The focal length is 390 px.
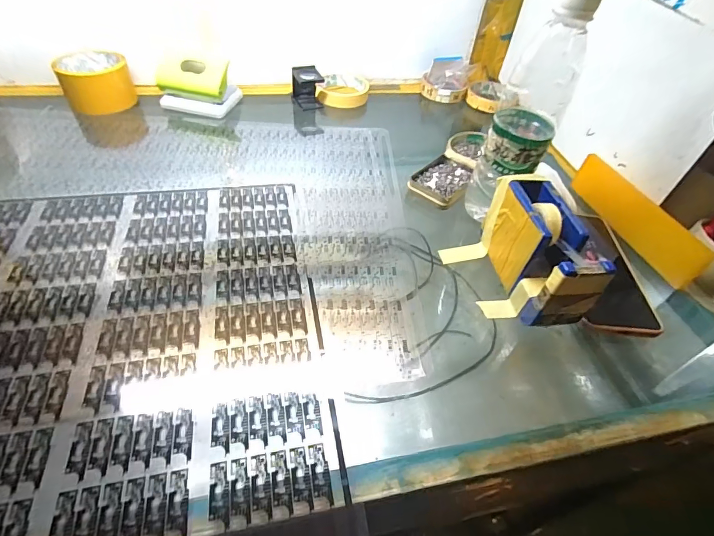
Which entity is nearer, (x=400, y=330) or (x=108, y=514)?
(x=108, y=514)

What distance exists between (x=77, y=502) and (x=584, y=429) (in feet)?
1.16

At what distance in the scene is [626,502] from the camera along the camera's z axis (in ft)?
2.92

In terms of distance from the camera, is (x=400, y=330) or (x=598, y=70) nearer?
(x=400, y=330)

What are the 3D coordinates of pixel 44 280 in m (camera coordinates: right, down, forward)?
(-0.278, 0.011, 0.348)

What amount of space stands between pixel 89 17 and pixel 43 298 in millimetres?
530

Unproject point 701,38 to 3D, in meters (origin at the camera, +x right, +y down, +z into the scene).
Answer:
(0.344, -0.228, 0.389)

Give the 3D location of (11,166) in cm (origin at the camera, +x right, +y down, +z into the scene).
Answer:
(-56.1, -16.4, 63.3)

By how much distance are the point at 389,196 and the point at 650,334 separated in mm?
297

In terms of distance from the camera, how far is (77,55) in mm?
567

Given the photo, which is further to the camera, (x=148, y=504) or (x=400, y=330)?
(x=400, y=330)

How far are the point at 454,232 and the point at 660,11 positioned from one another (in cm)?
33.8

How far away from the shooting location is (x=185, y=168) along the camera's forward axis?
1.592ft

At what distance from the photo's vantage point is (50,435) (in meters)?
0.26

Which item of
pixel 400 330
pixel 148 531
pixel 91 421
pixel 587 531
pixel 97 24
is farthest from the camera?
pixel 587 531

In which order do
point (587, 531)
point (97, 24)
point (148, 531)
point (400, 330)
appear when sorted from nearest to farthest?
1. point (148, 531)
2. point (400, 330)
3. point (97, 24)
4. point (587, 531)

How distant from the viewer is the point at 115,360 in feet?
0.99

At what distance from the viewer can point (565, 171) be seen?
1.840 feet

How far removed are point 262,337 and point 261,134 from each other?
34.3 cm

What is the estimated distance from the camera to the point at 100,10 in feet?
2.04

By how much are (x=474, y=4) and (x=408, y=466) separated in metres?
0.73

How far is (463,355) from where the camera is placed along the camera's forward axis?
0.54m

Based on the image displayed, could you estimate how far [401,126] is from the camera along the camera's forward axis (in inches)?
31.31
